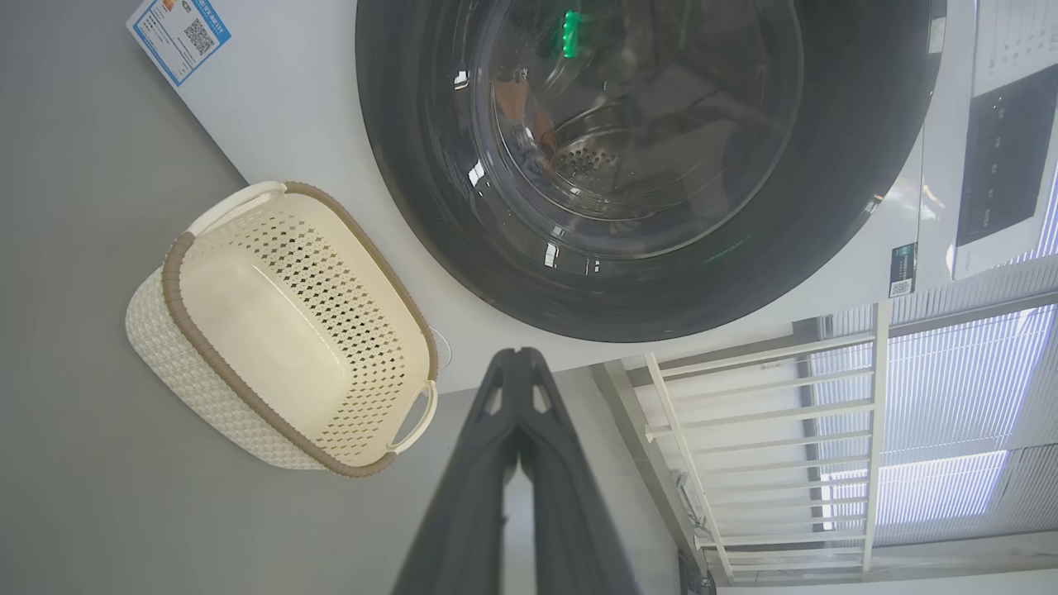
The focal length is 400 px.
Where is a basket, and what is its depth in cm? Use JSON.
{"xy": [277, 327], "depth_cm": 48.5}
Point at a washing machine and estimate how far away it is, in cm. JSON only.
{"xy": [640, 176], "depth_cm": 41.7}
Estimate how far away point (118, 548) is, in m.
0.296
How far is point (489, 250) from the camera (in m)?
0.426
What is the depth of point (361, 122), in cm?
40.4
